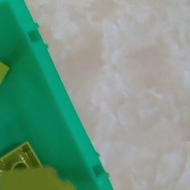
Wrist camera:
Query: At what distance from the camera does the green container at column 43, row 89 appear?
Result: 17.1 cm
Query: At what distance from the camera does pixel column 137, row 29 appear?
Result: 31.2 cm
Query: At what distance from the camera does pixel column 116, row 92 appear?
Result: 28.3 cm
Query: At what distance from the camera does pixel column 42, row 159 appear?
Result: 21.7 cm
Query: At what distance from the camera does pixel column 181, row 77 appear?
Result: 32.7 cm
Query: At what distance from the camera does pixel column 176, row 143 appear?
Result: 30.3 cm
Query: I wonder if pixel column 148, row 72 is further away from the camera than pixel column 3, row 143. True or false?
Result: true
